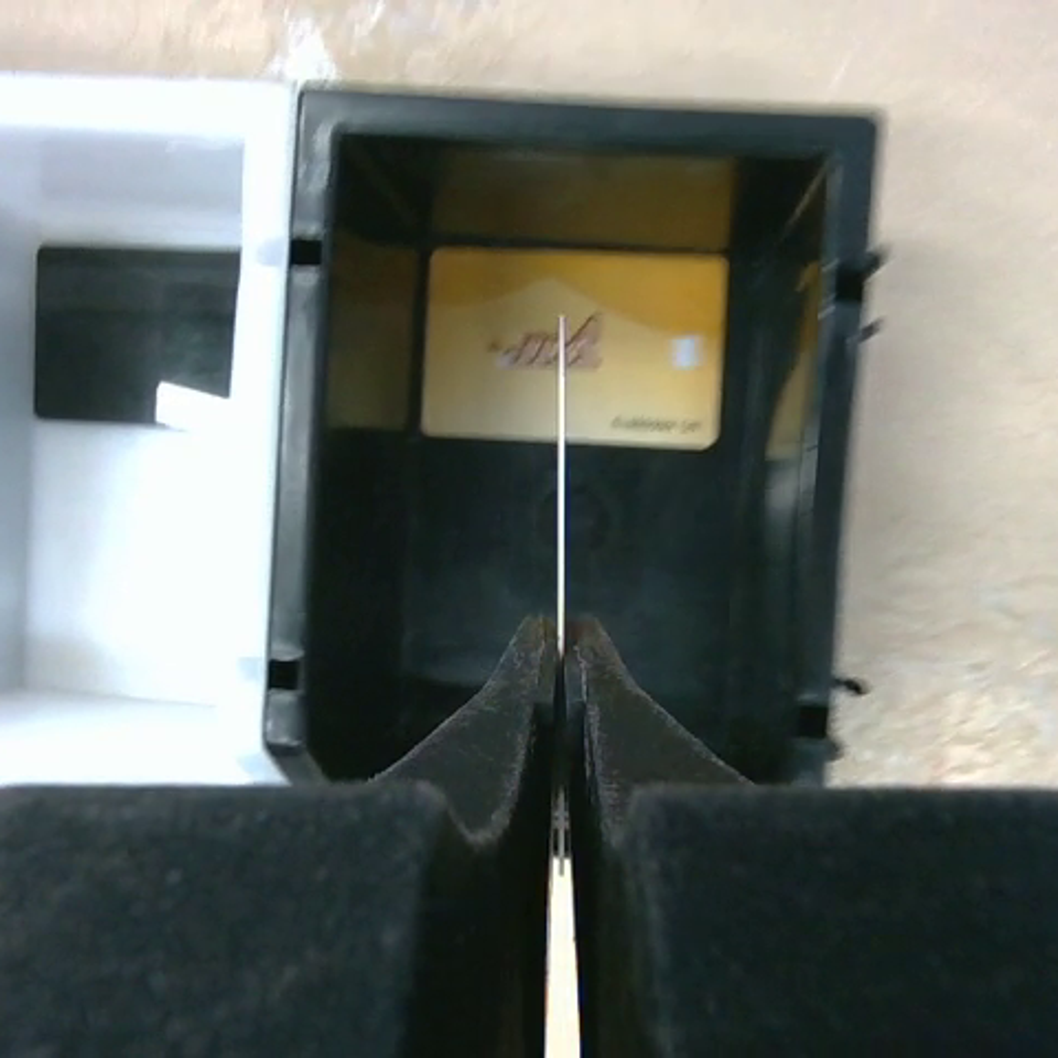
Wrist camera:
Q: how wide the gold card at (644, 314) is (mm)?
A: 53 millimetres
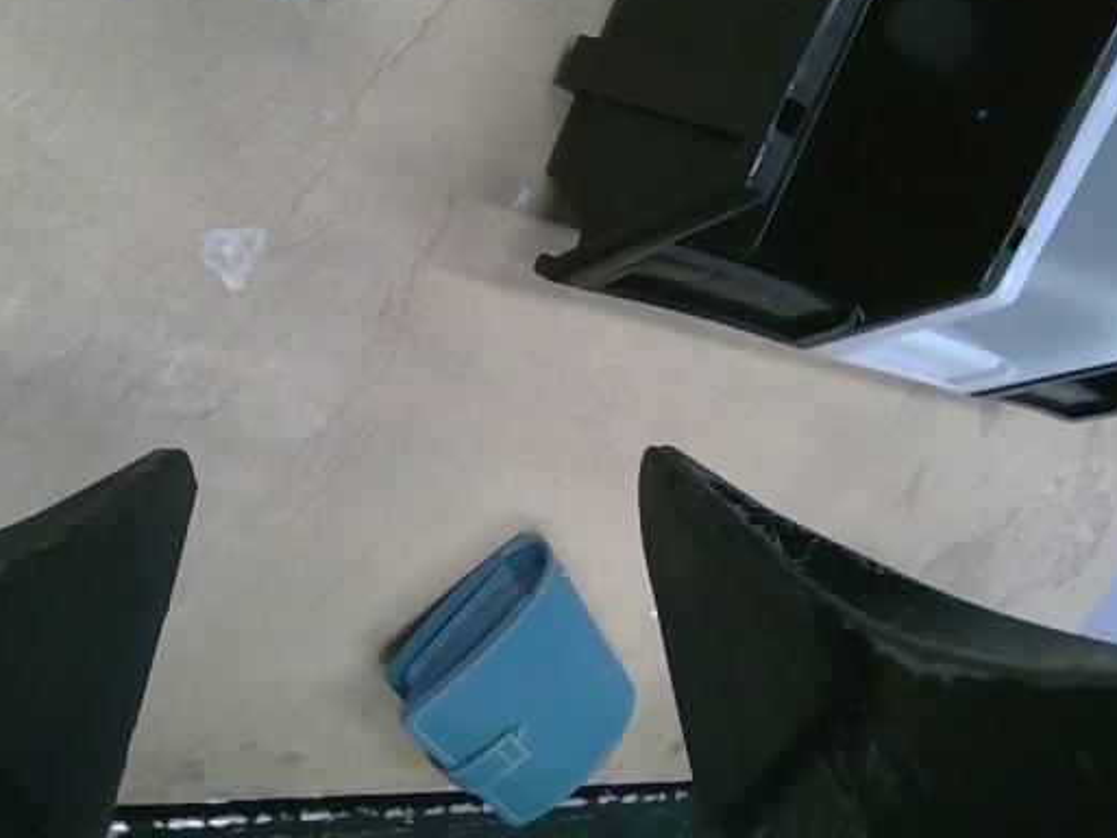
Q: how wide the blue card holder is (mm)?
A: 74 millimetres
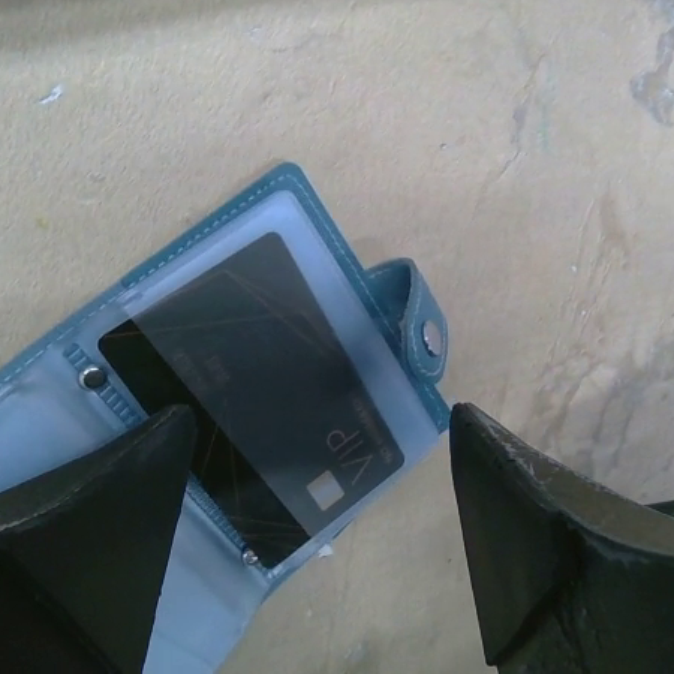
Q: how wide the dark card is (mm)?
A: 47 millimetres
